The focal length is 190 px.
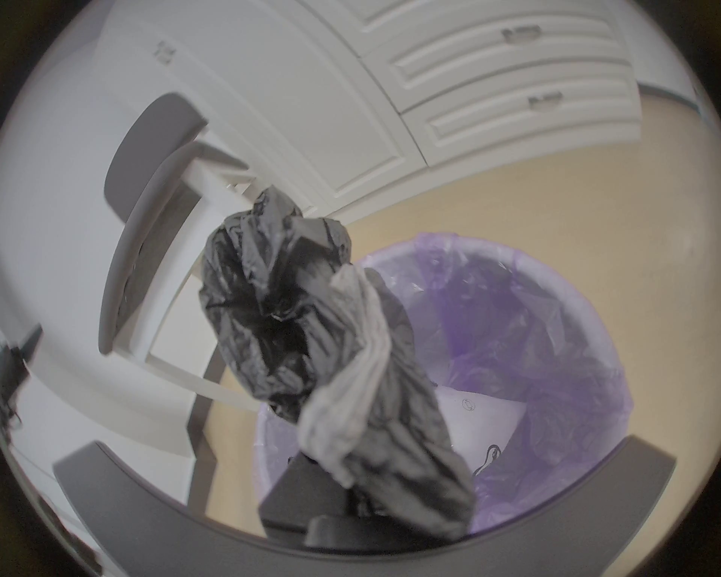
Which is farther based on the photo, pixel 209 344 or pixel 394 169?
pixel 209 344

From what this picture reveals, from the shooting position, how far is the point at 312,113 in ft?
1.47

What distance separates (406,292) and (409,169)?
0.57 m

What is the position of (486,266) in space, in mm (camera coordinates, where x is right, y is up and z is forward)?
(73, 13, 100)

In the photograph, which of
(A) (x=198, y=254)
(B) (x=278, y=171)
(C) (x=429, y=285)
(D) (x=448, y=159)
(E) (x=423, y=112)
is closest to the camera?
(C) (x=429, y=285)

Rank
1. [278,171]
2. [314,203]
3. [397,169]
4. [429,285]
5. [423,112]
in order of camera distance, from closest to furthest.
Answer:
[429,285], [423,112], [397,169], [278,171], [314,203]

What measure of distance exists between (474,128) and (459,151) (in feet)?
0.27

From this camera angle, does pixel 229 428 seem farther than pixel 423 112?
Yes

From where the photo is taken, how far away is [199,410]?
0.66m

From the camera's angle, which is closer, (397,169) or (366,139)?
(366,139)

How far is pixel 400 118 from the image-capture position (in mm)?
426

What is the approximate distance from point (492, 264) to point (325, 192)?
73.3 centimetres

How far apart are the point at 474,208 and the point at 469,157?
194mm

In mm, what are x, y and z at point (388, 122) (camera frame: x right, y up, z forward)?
(78, 466, 443)

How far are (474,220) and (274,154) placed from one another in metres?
0.69

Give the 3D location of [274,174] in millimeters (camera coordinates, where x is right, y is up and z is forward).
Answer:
(-335, 444, 659)

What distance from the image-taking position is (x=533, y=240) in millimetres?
304

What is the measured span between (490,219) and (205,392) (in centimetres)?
72.4

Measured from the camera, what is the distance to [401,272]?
15.0cm

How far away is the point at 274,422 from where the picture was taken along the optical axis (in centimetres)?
13.4

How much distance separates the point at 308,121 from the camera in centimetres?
47.1

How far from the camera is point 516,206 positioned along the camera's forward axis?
36.3 cm

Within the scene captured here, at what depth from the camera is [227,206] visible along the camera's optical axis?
0.575 ft
